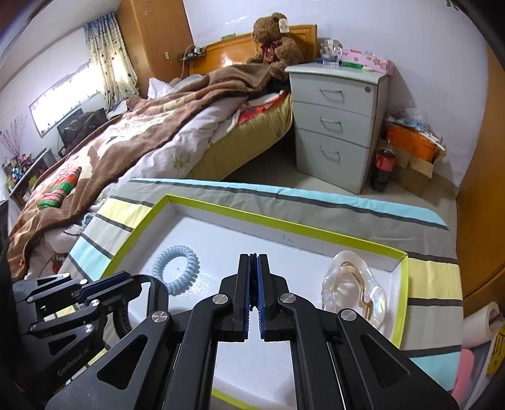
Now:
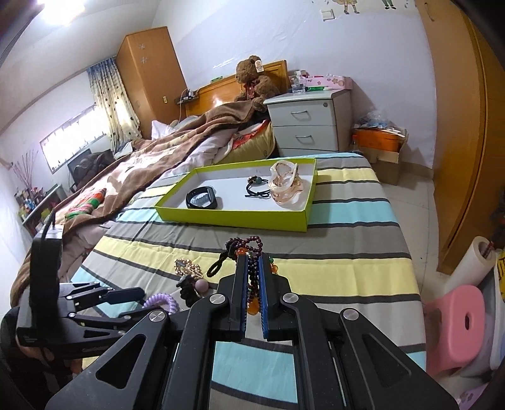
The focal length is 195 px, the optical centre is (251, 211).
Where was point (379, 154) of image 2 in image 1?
[412, 160]
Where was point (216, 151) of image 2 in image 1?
[216, 126]
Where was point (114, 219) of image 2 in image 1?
[79, 223]
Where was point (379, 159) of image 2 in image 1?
[411, 166]
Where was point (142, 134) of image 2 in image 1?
[139, 92]
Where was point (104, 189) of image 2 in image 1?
[79, 169]
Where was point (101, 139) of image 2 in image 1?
[94, 98]
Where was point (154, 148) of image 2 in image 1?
[146, 111]
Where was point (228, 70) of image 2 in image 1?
[242, 28]
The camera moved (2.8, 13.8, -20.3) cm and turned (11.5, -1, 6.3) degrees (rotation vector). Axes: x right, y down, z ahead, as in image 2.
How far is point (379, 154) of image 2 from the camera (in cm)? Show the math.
Same point in image 1: (412, 160)
Lens distortion: too large to triangulate
Depth by eye ≈ 91.5 cm
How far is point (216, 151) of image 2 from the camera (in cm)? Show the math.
Same point in image 1: (216, 126)
Lens distortion: too large to triangulate
Depth by eye ≈ 93.6 cm
